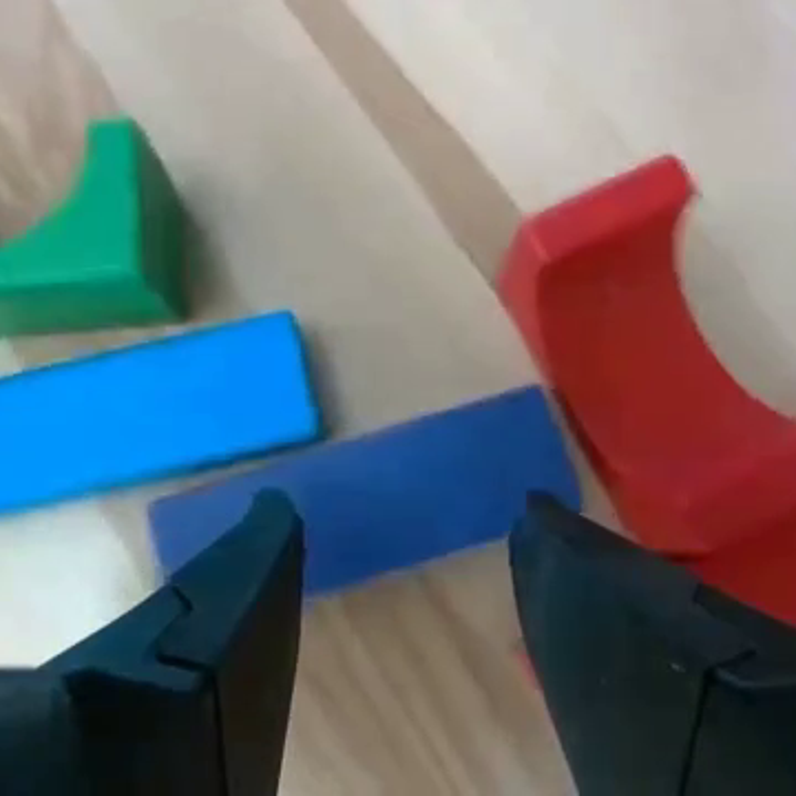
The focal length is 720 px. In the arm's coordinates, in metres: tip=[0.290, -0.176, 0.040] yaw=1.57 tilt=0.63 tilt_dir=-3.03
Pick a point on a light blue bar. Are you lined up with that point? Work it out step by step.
Light blue bar: pixel (109, 414)
Going straight down, the gripper lands at: (404, 539)
Error right in the image ≈ -0.054 m
Error up in the image ≈ 0.022 m
Image right, in the arm's axes = (cos(yaw), sin(yaw)) = (cos(1.57), sin(1.57)) = (0.001, 1.000)
Image up, in the arm's axes = (-sin(yaw), cos(yaw)) = (-1.000, 0.001)
Move = error right · image right + error up · image up = -0.054 · (0.001, 1.000) + 0.022 · (-1.000, 0.001) = (-0.022, -0.054) m
New position = tip + move = (0.290, -0.176) + (-0.022, -0.054) = (0.268, -0.230) m
Distance to move = √((-0.022)² + (-0.054)²) = 0.058 m
Lined up (within 0.02 m)? 0.058 ≥ 0.02, so no
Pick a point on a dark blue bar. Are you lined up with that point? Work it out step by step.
Dark blue bar: pixel (365, 503)
Going straight down, the gripper lands at: (404, 539)
Error right in the image ≈ -0.007 m
Error up in the image ≈ 0.006 m
Image right, in the arm's axes = (cos(yaw), sin(yaw)) = (cos(1.57), sin(1.57)) = (0.001, 1.000)
Image up, in the arm's axes = (-sin(yaw), cos(yaw)) = (-1.000, 0.001)
Move = error right · image right + error up · image up = -0.007 · (0.001, 1.000) + 0.006 · (-1.000, 0.001) = (-0.006, -0.007) m
New position = tip + move = (0.290, -0.176) + (-0.006, -0.007) = (0.284, -0.183) m
Distance to move = √((-0.006)² + (-0.007)²) = 0.009 m
Lined up (within 0.02 m)? 0.009 < 0.02, so yes
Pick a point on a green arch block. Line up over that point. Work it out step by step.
Green arch block: pixel (1, 288)
Going straight down, the gripper lands at: (404, 539)
Error right in the image ≈ -0.068 m
Error up in the image ≈ 0.040 m
Image right, in the arm's axes = (cos(yaw), sin(yaw)) = (cos(1.57), sin(1.57)) = (0.001, 1.000)
Image up, in the arm's axes = (-sin(yaw), cos(yaw)) = (-1.000, 0.001)
Move = error right · image right + error up · image up = -0.068 · (0.001, 1.000) + 0.040 · (-1.000, 0.001) = (-0.040, -0.068) m
New position = tip + move = (0.290, -0.176) + (-0.040, -0.068) = (0.250, -0.244) m
Distance to move = √((-0.040)² + (-0.068)²) = 0.079 m
Lined up before moving (within 0.02 m)? 0.079 ≥ 0.02, so no
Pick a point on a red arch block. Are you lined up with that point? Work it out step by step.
Red arch block: pixel (708, 419)
Going straight down, the gripper lands at: (404, 539)
Error right in the image ≈ 0.054 m
Error up in the image ≈ 0.020 m
Image right, in the arm's axes = (cos(yaw), sin(yaw)) = (cos(1.57), sin(1.57)) = (0.001, 1.000)
Image up, in the arm's axes = (-sin(yaw), cos(yaw)) = (-1.000, 0.001)
Move = error right · image right + error up · image up = 0.054 · (0.001, 1.000) + 0.020 · (-1.000, 0.001) = (-0.020, 0.054) m
New position = tip + move = (0.290, -0.176) + (-0.020, 0.054) = (0.270, -0.122) m
Distance to move = √((-0.020)² + 0.054²) = 0.058 m
Lined up (within 0.02 m)? 0.058 ≥ 0.02, so no
